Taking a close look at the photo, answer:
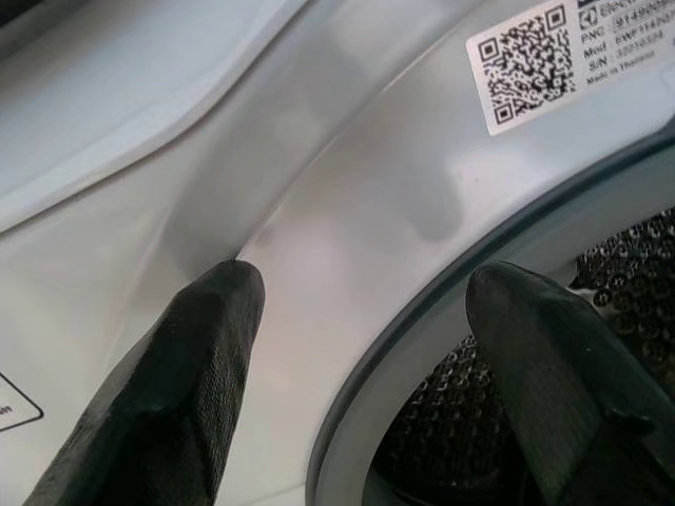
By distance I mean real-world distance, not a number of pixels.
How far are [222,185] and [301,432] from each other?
0.127 m

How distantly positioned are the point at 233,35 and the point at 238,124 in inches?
0.76

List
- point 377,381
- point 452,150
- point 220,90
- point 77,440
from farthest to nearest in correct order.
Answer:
1. point 377,381
2. point 452,150
3. point 220,90
4. point 77,440

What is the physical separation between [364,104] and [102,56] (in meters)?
0.063

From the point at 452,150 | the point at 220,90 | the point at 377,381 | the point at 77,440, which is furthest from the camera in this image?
the point at 377,381

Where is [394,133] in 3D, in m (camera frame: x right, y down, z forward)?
(0.015, -0.034, 0.121)

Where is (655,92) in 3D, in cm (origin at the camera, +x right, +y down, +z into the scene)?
(9.3, -4.8, 12.8)

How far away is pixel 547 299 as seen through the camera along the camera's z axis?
7.4 cm

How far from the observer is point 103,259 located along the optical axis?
11.7 centimetres

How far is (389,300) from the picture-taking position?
15.9 cm

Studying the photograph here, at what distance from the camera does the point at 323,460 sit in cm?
20.4

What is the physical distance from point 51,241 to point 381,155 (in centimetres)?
9.3

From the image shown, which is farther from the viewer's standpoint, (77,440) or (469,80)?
(469,80)

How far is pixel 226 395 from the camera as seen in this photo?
71 mm

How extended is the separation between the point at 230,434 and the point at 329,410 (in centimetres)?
11.5

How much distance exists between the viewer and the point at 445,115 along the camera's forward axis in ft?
0.402

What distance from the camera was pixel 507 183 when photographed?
0.141 meters

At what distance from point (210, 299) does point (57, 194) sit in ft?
0.208

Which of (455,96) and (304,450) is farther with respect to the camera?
(304,450)

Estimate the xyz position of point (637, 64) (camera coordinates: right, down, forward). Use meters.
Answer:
(0.084, -0.054, 0.123)

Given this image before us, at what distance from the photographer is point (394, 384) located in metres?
0.182

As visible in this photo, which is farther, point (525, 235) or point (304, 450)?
point (304, 450)

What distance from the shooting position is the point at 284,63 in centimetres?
9.8
